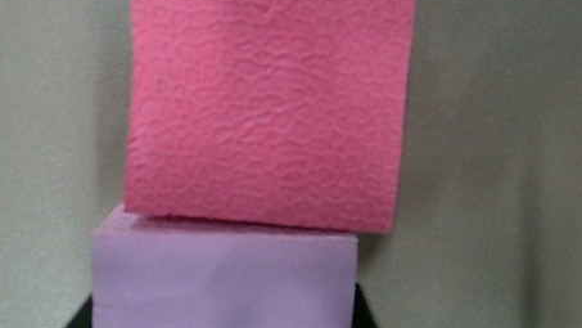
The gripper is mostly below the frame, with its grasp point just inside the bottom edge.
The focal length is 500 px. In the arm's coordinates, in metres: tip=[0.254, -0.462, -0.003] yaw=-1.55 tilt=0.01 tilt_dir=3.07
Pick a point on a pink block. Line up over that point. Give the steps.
Pink block: at (273, 46)
Going straight down, the gripper lands at: (229, 318)
Offset right in the image ~ 0.014 m
Offset up in the image ~ 0.085 m
Image right, in the arm's axes = (cos(yaw), sin(yaw)) = (cos(-1.55), sin(-1.55)) = (0.021, -1.000)
Image up, in the arm's axes = (-sin(yaw), cos(yaw)) = (1.000, 0.021)
Move = offset right * image right + offset up * image up = 0.014 * (0.021, -1.000) + 0.085 * (1.000, 0.021) = (0.085, -0.012) m
Target = tip + move = (0.254, -0.462) + (0.085, -0.012) = (0.339, -0.474) m
Distance to move = sqrt(0.085**2 + (-0.012)**2) = 0.086 m
Lined up already (within 0.02 m)? 0.086 >= 0.02, so no
